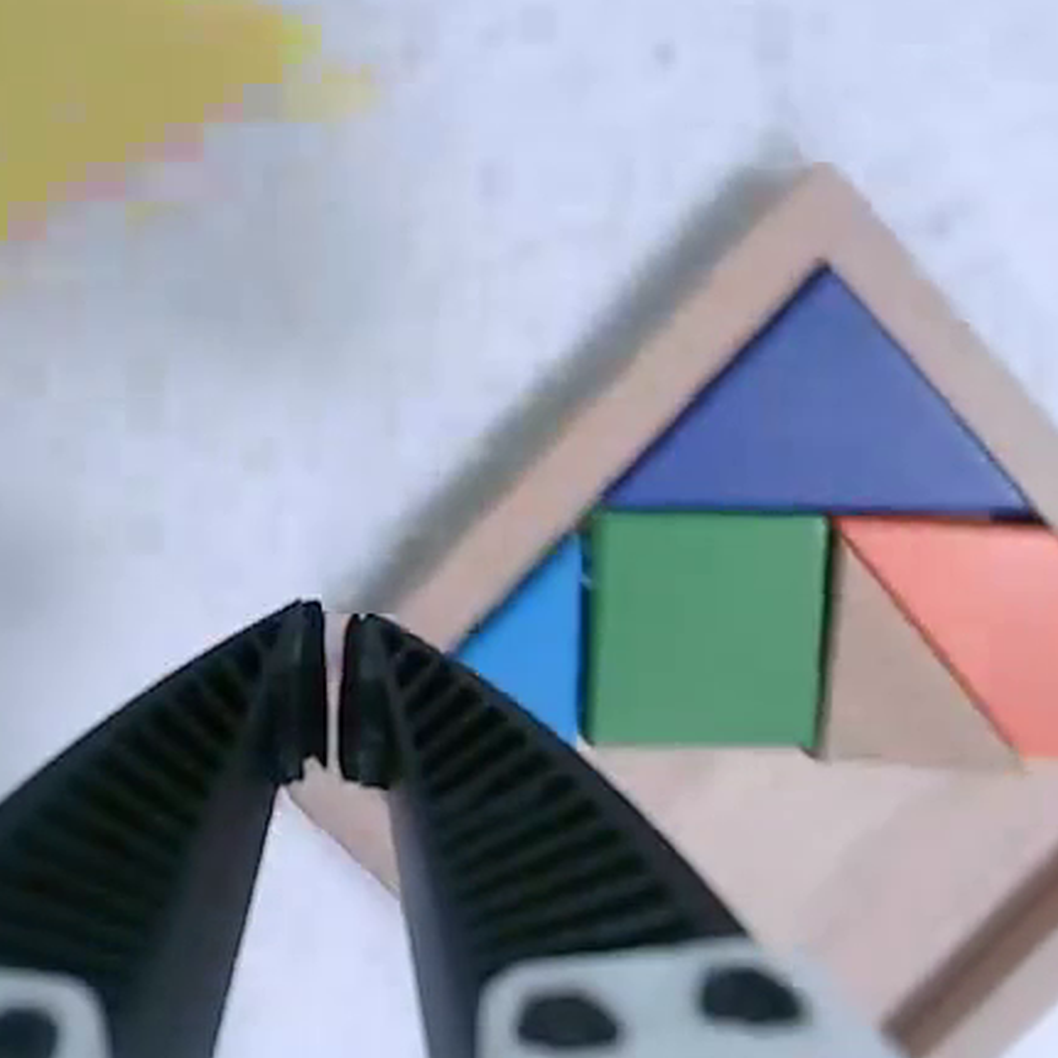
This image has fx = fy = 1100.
Q: Edge to edge, how wide is the green square (meters)? Roughly is fine. Digits only.
A: 0.04
Q: What's the 3D distance the green square near (705, 627) to the pale triangle near (902, 695) (meters)? Roughly is fine. Digits only.
A: 0.03
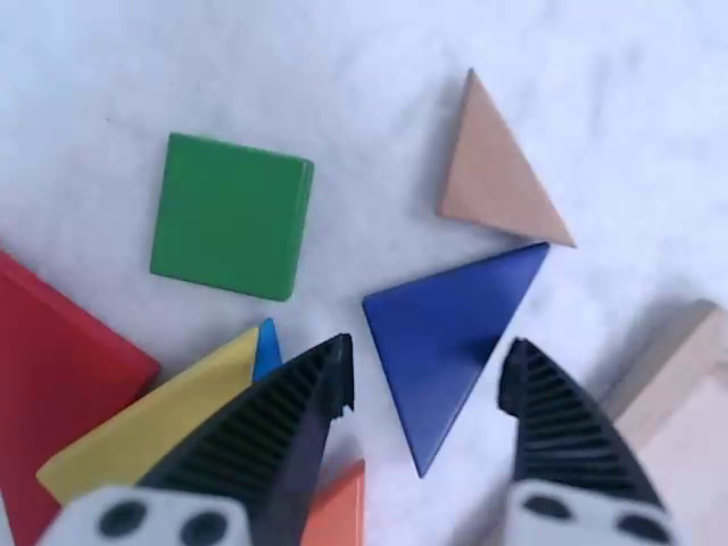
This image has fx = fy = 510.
Q: What's the 3D distance the blue triangle near (449, 320) to the green square near (230, 217) (meters)? Roughly is fine. Digits only.
A: 0.06
